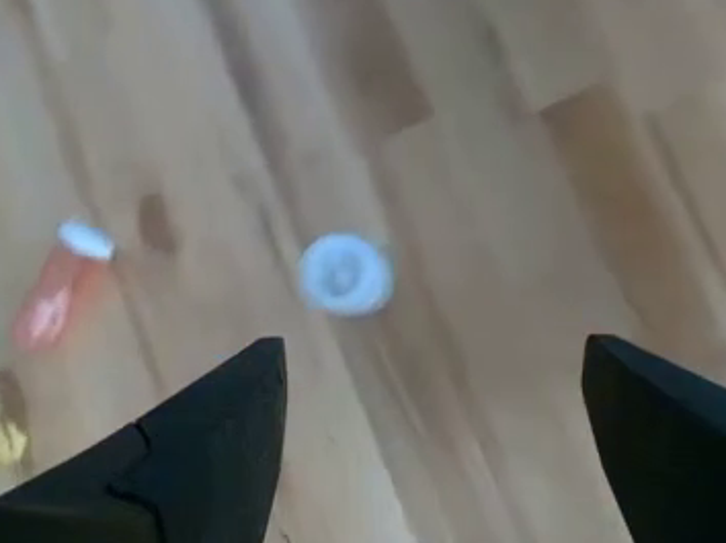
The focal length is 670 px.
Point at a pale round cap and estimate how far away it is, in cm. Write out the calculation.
Location: (343, 261)
Edge pixels: (346, 234), (346, 314)
Apparent span = 314 - 234 = 80 px
Physical span: about 3.2 cm
Depth = focal length * physical span / apparent span = 670 * 3.2 / 80 = 26.8 cm
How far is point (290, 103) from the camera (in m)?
0.34
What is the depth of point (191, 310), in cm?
33.5
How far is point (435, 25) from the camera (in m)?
0.33
